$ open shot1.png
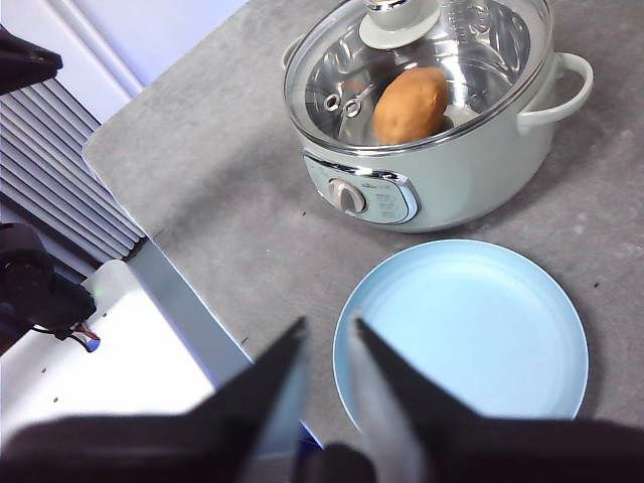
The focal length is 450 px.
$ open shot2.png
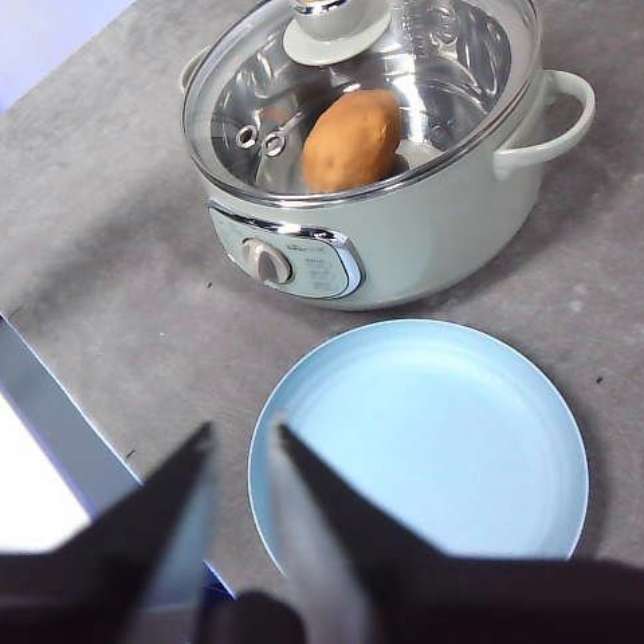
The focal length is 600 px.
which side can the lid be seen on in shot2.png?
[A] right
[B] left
[A] right
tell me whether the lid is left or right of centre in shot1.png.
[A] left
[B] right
[B] right
